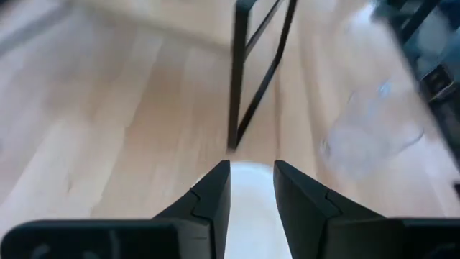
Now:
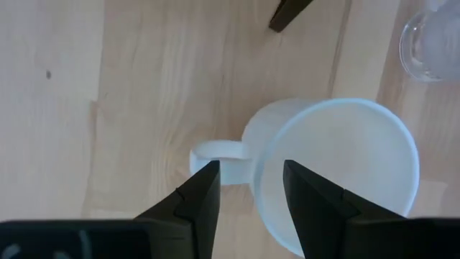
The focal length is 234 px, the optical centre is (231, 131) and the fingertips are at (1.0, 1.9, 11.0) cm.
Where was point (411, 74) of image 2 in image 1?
[331, 169]
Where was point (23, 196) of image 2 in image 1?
out of view
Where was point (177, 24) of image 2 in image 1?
[167, 152]
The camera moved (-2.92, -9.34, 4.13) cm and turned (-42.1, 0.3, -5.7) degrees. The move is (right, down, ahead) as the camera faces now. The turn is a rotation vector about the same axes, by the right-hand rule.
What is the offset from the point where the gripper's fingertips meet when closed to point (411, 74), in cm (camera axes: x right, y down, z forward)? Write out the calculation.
In image 1: (331, 169)
Lens distortion: small
Without the rotation = (331, 169) rotated by (42.1, -0.3, 5.7) degrees = (350, -7)
Parallax in y = -7 − 74 = -81 px
Pixels from centre = -7 − 131 = -138 px
Depth = (focal length × move down − pixels from centre × move ahead) ÷ parallax = (234 × (-9.34) − (-138) × 4.13) ÷ (-81) = (-2185.56 − (-569.94)) ÷ (-81) = -1615.62 ÷ (-81) = 19.9 cm
Right of the camera ≈ 15.5 cm
Down from the camera ≈ -5.0 cm
Offset = (right, down, depth) − fingertips = (15.5, -5.0, 19.9) − (1.0, 1.9, 11.0) = (14.5, -6.9, 8.9) cm
Is that point where the fingertips would close? no
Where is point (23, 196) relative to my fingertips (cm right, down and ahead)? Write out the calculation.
In image 1: out of view, so can't triangulate
Estimated depth ≈ 19.1 cm
Right of the camera ≈ -17.3 cm
Down from the camera ≈ 5.3 cm
Offset = (right, down, depth) − fingertips = (-17.3, 5.3, 19.1) − (1.0, 1.9, 11.0) = (-18.3, 3.4, 8.1) cm
Is that point where the fingertips would close? no
